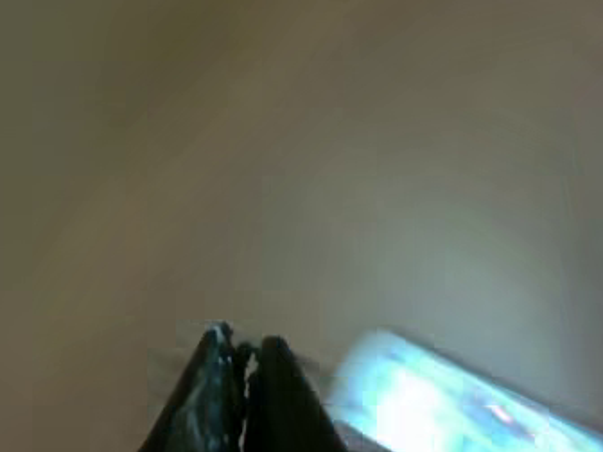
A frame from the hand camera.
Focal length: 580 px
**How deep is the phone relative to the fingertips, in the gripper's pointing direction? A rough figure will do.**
The remaining forward travel before the fingers are even with the phone is 20 cm.

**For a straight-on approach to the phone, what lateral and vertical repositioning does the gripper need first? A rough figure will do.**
To center the phone on the tool axis, the gripper moves 11 cm right and 24 cm down.

